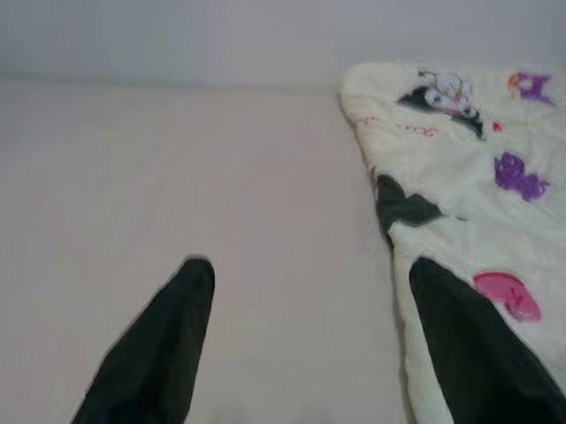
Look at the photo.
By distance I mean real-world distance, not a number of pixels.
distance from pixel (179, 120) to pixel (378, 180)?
About 476 mm apart.
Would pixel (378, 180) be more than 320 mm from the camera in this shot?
Yep.
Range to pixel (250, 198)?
595 mm from the camera.
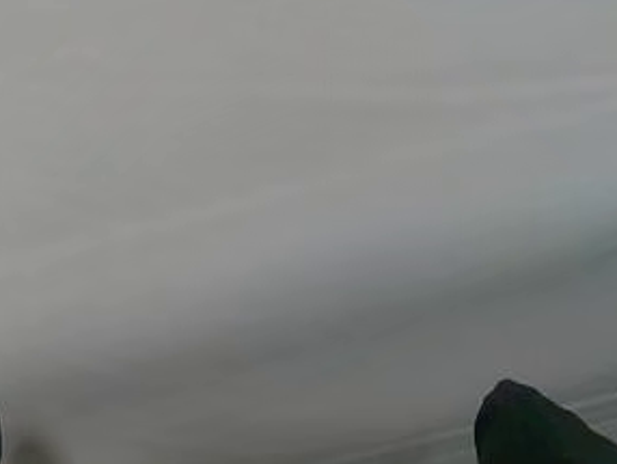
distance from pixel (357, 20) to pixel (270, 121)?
About 26 mm apart.
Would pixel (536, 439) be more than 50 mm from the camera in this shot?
Yep.
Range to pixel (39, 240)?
145 mm from the camera.
